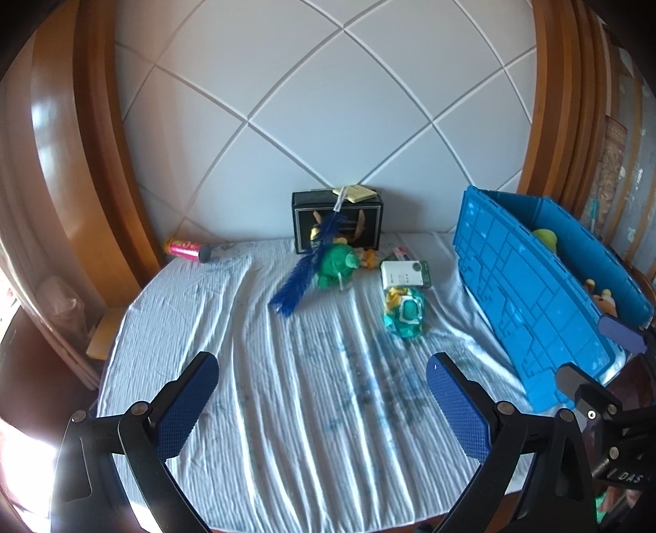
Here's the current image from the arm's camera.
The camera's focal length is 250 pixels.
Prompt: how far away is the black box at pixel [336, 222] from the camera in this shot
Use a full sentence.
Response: The range from the camera to the black box at pixel [336, 222] is 70.8 centimetres.

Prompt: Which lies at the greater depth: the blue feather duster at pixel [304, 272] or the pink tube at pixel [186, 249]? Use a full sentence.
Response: In this photo, of the blue feather duster at pixel [304, 272] and the pink tube at pixel [186, 249], the more distant one is the pink tube.

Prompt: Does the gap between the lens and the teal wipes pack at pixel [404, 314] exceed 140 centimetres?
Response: No

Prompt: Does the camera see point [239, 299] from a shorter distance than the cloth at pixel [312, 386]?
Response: No

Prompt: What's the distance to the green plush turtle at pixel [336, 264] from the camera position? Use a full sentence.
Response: Along the camera's viewing axis, the green plush turtle at pixel [336, 264] is 68.0 centimetres out.

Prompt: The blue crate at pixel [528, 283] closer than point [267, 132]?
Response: Yes

